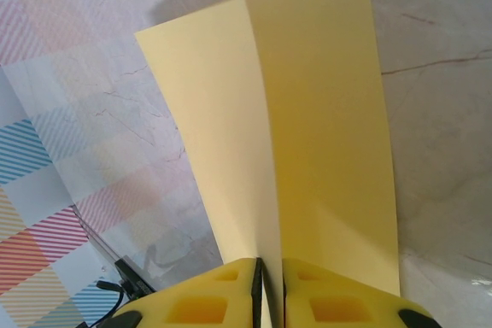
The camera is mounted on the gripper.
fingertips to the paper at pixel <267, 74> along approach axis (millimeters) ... 28
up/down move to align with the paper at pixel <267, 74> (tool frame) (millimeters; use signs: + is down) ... -49
